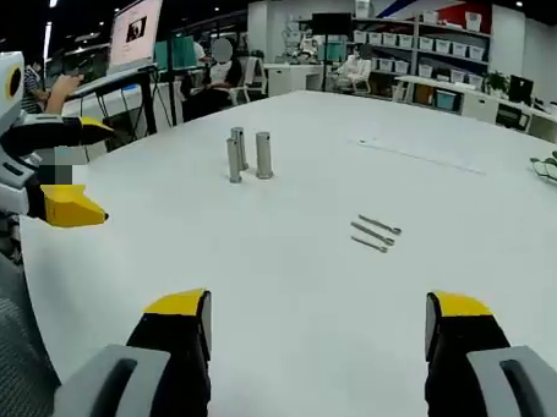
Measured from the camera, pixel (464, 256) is 21 cm away.
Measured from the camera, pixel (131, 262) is 23 cm away.
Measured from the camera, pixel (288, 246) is 25 cm away.
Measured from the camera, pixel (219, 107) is 231 cm away.
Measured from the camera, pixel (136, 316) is 18 cm away.
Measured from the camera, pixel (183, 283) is 21 cm away.
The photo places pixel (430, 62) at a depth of 363 cm.
